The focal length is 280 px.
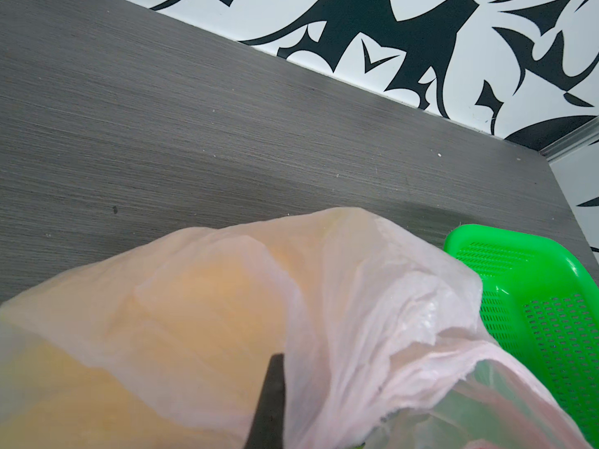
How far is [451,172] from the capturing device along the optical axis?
0.558 m

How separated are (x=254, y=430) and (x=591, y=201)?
973 millimetres

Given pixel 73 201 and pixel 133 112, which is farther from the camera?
pixel 133 112

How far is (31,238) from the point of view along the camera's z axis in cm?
24.6

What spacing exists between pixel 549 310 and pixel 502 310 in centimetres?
5.6

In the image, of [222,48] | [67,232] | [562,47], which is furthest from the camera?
[562,47]

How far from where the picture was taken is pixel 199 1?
1.436 feet

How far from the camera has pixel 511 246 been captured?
1.251ft

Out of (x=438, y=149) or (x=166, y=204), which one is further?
(x=438, y=149)

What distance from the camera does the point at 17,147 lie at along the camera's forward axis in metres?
0.269

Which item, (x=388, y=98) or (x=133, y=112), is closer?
(x=133, y=112)

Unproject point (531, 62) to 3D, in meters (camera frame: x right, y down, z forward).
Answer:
(0.465, -0.305, 0.568)

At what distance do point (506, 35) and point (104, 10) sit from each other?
684 mm

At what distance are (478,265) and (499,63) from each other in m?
0.414

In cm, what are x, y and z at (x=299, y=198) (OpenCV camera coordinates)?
(0.0, -3.5, 38.7)

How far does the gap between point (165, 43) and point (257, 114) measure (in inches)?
6.78

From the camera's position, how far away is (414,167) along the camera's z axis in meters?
0.518

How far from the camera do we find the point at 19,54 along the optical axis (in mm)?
307

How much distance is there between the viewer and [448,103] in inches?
25.30

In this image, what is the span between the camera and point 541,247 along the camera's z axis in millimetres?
397

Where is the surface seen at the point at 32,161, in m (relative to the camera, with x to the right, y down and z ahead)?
(-0.277, -0.061, 0.270)

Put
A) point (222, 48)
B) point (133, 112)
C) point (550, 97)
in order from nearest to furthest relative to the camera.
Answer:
1. point (133, 112)
2. point (222, 48)
3. point (550, 97)

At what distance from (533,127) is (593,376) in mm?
567
